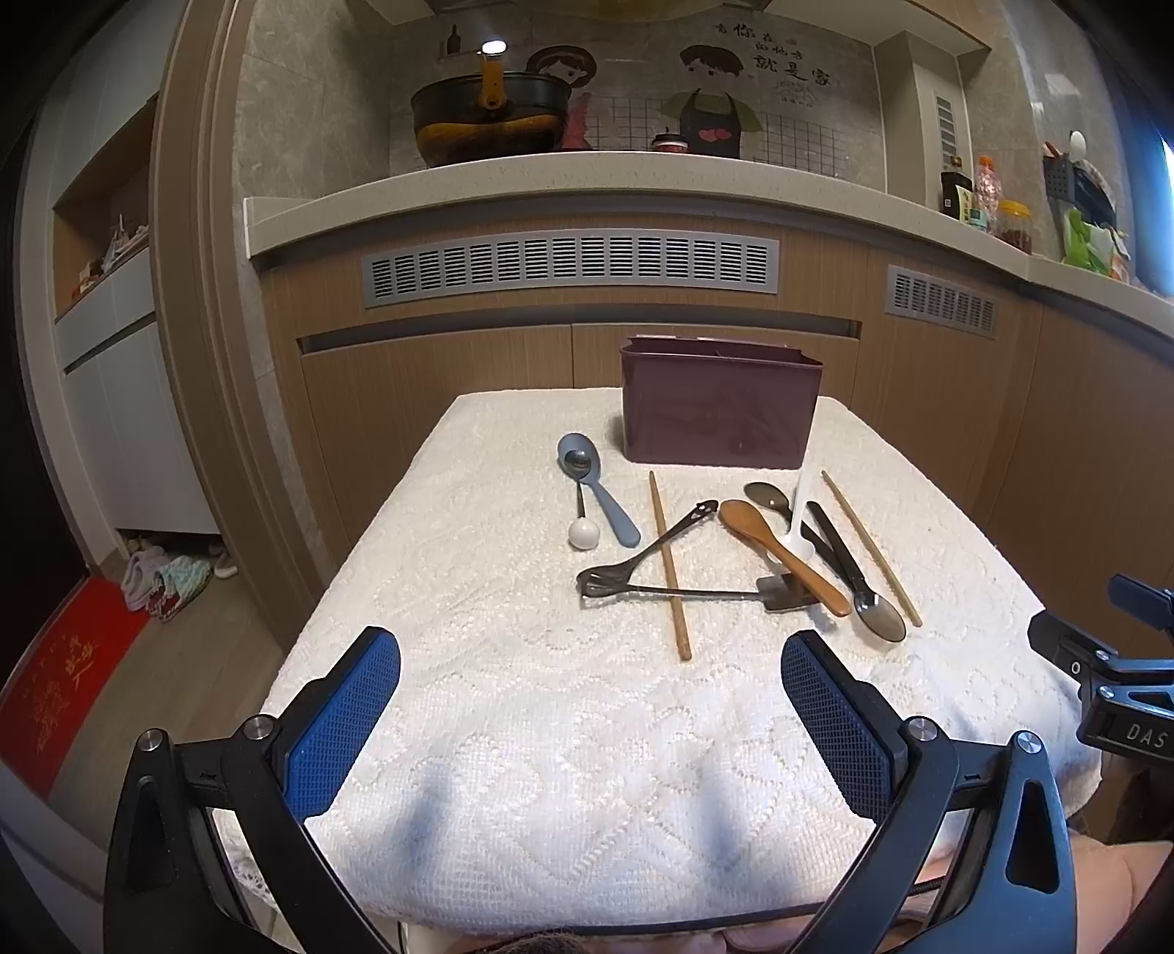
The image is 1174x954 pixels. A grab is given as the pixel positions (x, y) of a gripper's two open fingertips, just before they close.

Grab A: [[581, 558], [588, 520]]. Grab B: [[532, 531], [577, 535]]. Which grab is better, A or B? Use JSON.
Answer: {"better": "A", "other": "finger_hits_object"}

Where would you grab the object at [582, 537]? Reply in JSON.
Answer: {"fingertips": [[561, 536], [608, 540]]}

